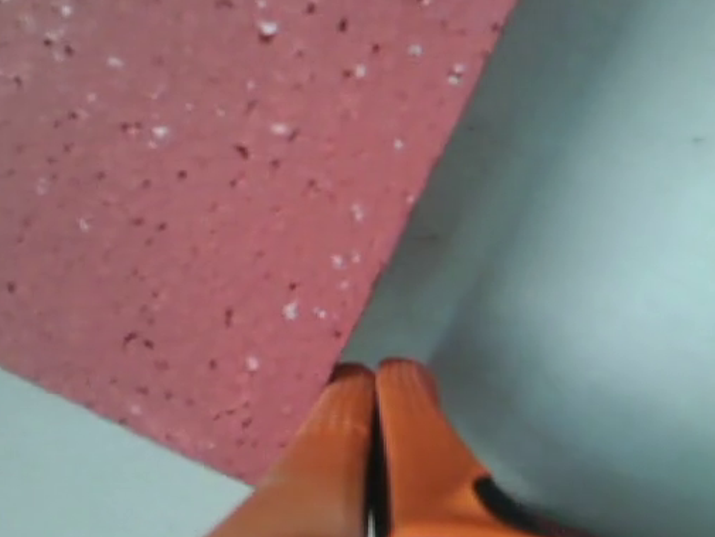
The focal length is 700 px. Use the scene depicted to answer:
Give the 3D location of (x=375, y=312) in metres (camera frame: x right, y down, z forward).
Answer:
(0.004, 0.010, 0.157)

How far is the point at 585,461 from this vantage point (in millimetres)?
160

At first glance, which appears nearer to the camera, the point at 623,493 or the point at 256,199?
the point at 256,199

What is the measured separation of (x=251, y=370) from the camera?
118 millimetres

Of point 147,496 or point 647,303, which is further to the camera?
point 147,496

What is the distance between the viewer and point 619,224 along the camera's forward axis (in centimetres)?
14.5

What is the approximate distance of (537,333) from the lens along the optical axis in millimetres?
153

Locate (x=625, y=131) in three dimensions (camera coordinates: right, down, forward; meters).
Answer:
(0.055, -0.028, 0.140)

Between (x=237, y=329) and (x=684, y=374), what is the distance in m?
0.098

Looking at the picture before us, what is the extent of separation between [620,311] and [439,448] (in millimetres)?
78

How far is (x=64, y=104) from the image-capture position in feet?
0.363

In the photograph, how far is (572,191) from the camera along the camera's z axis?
14.4cm

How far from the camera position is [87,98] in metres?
0.110

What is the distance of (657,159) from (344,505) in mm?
102

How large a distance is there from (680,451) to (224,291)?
109mm

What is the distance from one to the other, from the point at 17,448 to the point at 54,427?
0.039ft

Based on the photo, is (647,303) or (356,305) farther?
(647,303)

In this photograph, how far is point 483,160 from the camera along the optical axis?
5.70 inches

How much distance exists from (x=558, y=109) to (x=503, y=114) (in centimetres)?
1.1

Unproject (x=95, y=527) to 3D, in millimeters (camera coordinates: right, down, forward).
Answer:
(-65, 64, 182)

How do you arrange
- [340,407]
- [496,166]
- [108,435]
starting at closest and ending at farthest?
[340,407]
[496,166]
[108,435]

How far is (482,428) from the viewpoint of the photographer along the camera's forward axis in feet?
0.528

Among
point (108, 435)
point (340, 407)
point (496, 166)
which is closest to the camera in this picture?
point (340, 407)
